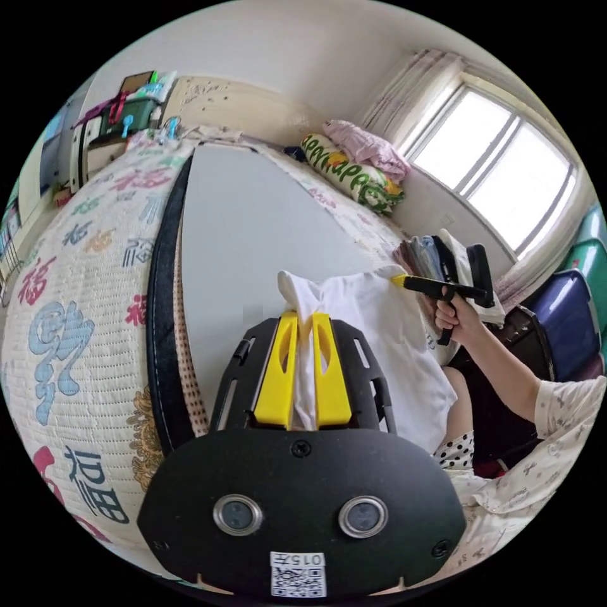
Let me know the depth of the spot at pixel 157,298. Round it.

around 34 cm

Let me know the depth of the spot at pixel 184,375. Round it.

around 29 cm

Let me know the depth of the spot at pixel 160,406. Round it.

around 23 cm

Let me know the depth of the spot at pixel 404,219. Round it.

around 241 cm

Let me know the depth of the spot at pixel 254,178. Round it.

around 97 cm

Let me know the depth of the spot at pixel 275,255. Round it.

around 58 cm

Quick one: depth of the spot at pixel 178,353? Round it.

around 30 cm

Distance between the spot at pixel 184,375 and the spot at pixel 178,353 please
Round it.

around 5 cm

